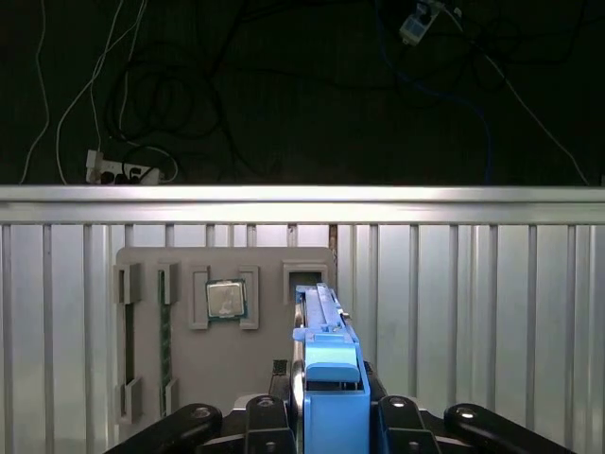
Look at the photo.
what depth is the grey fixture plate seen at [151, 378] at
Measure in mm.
Roughly 355 millimetres.
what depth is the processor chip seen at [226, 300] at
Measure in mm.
Roughly 344 millimetres.
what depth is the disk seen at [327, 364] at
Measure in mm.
Roughly 122 millimetres.
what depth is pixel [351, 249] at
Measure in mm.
Roughly 366 millimetres.
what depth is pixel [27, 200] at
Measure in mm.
Roughly 359 millimetres.
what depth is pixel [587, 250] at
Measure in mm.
Roughly 369 millimetres.
